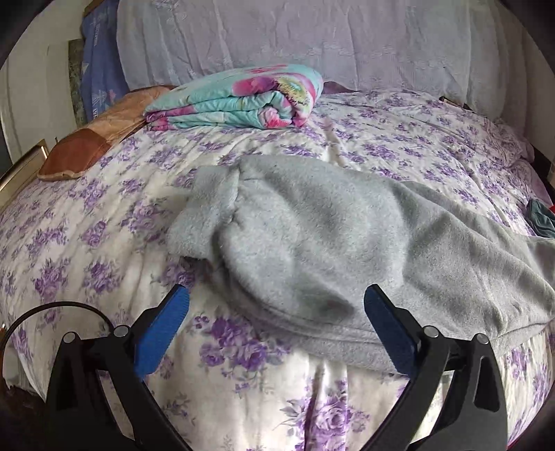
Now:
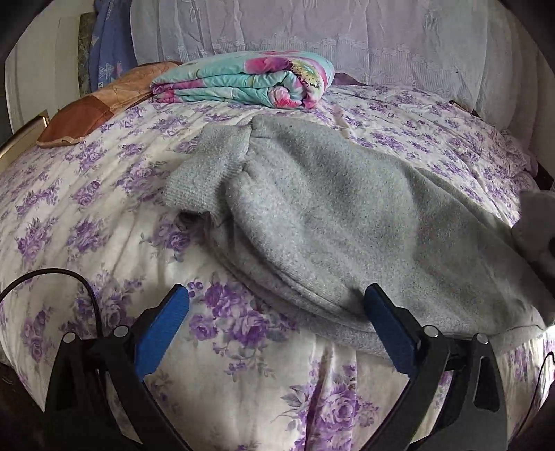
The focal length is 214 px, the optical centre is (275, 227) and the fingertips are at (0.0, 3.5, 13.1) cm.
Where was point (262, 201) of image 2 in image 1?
[249, 248]
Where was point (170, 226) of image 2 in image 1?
[176, 267]
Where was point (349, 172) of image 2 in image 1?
[334, 204]
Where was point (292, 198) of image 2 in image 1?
[281, 235]
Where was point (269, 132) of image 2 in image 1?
[256, 173]
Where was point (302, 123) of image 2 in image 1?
[287, 160]
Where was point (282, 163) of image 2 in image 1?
[270, 204]
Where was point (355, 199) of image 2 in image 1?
[341, 228]
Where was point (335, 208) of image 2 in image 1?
[323, 239]
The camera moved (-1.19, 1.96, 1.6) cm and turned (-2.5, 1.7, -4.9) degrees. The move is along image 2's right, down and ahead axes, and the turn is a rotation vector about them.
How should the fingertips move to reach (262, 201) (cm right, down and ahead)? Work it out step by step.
Match in image 1: (249, 248)
Lens distortion: small
With the camera's turn undone = (249, 248) rotated by (2.5, -1.7, 4.9) degrees = (241, 236)
Parallax in y = 236 - 201 = 35 px
Pixels from centre = 236 - 227 = 9 px
Depth = (focal length × move down - pixels from centre × move ahead) / parallax = (214 × 1.96 - 9 × 1.6) / 35 = (419.44 - 14.4) / 35 = 405.04 / 35 = 11.6 cm
Right of the camera = (x - centre x) × depth / focal length = (262 - 275) × 11.6 / 214 = -0.7 cm
Down from the camera = (y - centre y) × depth / focal length = (201 - 227) × 11.6 / 214 = -1.4 cm
Offset = (right, down, depth) - fingertips = (-0.7, -1.4, 11.6) - (0.0, 3.5, 13.1) = (-0.7, -4.9, -1.5) cm
Would the fingertips close on that exact spot? no
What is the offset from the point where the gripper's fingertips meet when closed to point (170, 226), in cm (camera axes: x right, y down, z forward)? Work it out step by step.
Match in image 1: (176, 267)
Lens distortion: too large to triangulate
Depth by eye ≈ 15.2 cm
Right of the camera ≈ -8.1 cm
Down from the camera ≈ -0.1 cm
Offset = (right, down, depth) - fingertips = (-8.1, -0.1, 15.2) - (0.0, 3.5, 13.1) = (-8.1, -3.6, 2.1) cm
Would the fingertips close on that exact spot? no
